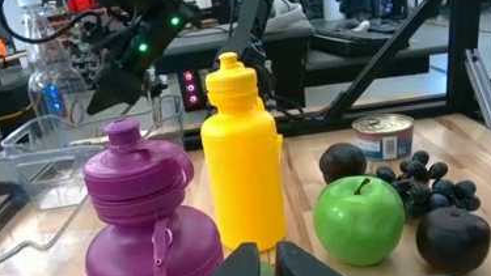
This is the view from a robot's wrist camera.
Q1. What horizontal direction, left or right, takes the green apple to the yellow bottle at x=241, y=139 in this picture? Answer in JSON.
A1. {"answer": "left"}

Q2. which way does the purple bottle at x=153, y=255 need to move to get to the green apple? left or right? Answer in JSON.
A2. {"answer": "right"}

Q3. Tell me: is the yellow bottle at x=241, y=139 closer to or farther from the camera than the purple bottle at x=153, y=255? Answer in JSON.
A3. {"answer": "farther"}

Q4. Starting at the yellow bottle at x=241, y=139 in the picture, would you move down or up to reach the green apple? Answer in JSON.
A4. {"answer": "down"}

Q5. With fingers that open to 5.6 cm, is the yellow bottle at x=241, y=139 narrow enough for the gripper to close around it? Answer in JSON.
A5. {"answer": false}

